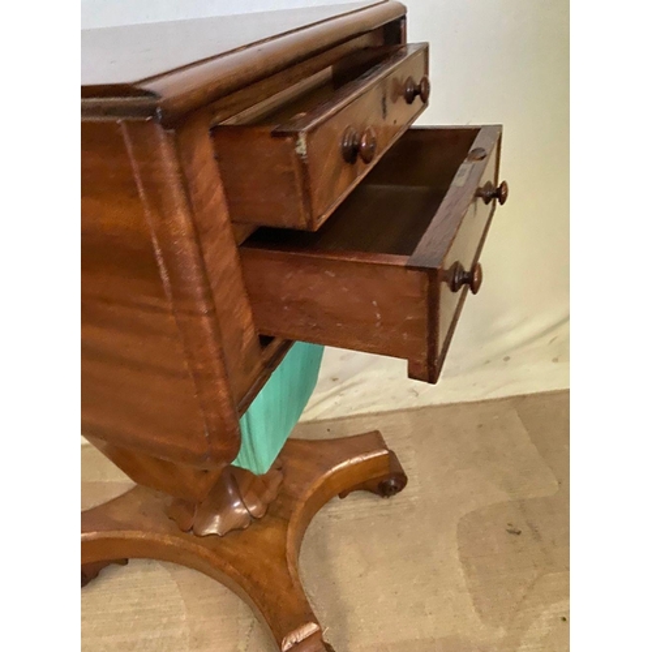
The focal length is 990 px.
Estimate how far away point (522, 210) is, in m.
1.85
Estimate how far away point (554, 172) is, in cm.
181.1
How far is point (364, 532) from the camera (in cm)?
165.2
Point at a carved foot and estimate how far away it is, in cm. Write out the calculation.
Location: (384, 481)
Edge pixels: (340, 497), (404, 472)
Size in pixels = √((404 − 340)² + (497 − 472)²) = 69 px
Physical size ≈ 11.8 cm
Distance from the camera = focal length × physical size ÷ size in pixels = 990 × 11.8 ÷ 69 = 169.3 cm
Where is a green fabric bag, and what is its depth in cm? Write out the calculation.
Location: (278, 407)
Edge pixels: (245, 468), (312, 344)
Size in pixels = √((312 − 245)² + (468 − 344)²) = 141 px
Physical size ≈ 20.5 cm
Distance from the camera = focal length × physical size ÷ size in pixels = 990 × 20.5 ÷ 141 = 143.9 cm
